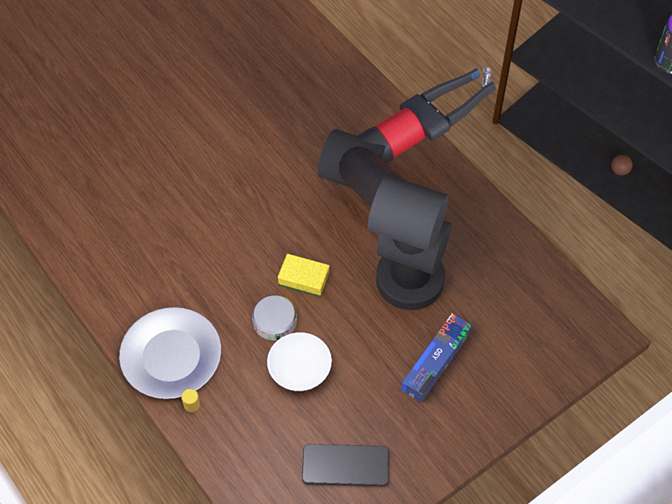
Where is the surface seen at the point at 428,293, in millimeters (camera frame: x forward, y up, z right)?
(2240, -80, 176)

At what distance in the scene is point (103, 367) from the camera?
2957mm

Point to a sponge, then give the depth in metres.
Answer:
(304, 275), 2.264 metres

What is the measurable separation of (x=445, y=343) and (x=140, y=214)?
2.230 feet

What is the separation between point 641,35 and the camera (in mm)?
2791

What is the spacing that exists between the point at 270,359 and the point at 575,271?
628 mm

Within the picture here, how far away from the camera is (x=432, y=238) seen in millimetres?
1976

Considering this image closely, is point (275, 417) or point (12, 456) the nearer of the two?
point (275, 417)

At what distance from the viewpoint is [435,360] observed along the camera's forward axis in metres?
2.165

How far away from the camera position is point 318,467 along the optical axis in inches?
82.19

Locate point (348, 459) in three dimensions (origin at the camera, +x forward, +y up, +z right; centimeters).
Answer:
(209.5, -37.2, 2.2)

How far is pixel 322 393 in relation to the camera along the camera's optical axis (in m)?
2.172

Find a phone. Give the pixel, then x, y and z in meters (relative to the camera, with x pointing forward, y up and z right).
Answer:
(345, 465), at (2.090, -0.381, 0.017)

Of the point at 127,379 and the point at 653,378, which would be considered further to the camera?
the point at 653,378

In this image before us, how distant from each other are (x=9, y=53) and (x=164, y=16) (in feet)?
1.159

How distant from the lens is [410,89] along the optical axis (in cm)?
341.9

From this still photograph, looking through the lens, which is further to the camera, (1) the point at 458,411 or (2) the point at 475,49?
(2) the point at 475,49

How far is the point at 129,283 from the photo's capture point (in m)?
2.295

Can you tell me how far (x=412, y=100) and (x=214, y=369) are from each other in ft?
2.212
